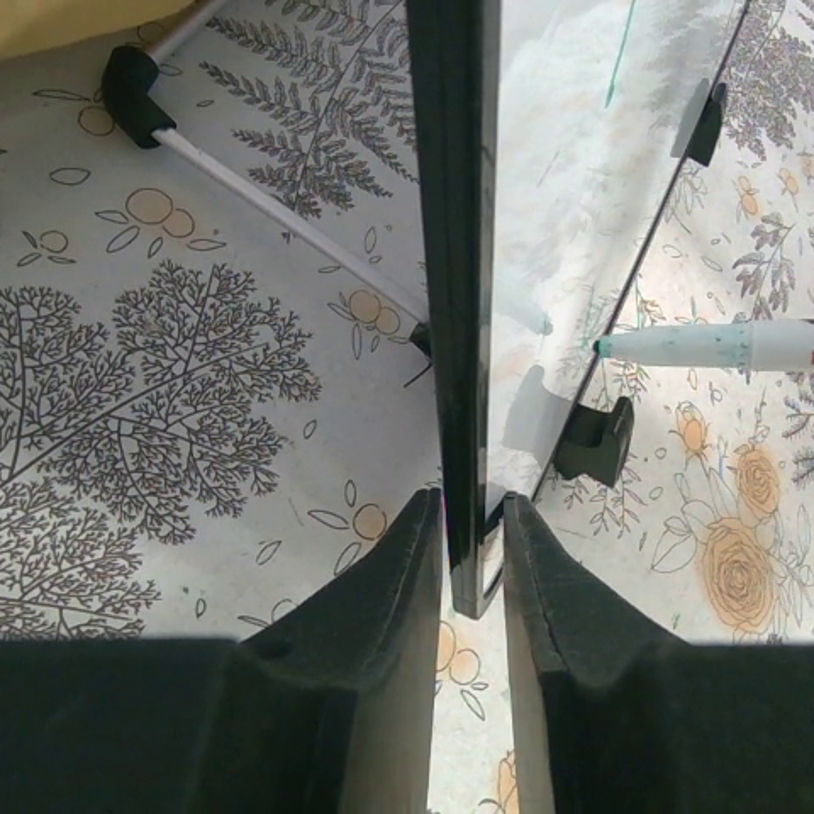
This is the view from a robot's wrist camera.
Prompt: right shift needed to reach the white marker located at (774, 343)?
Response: yes

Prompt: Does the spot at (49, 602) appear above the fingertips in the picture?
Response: no

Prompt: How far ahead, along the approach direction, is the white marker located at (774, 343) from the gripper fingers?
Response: 17 mm

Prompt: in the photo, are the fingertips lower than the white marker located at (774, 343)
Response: yes

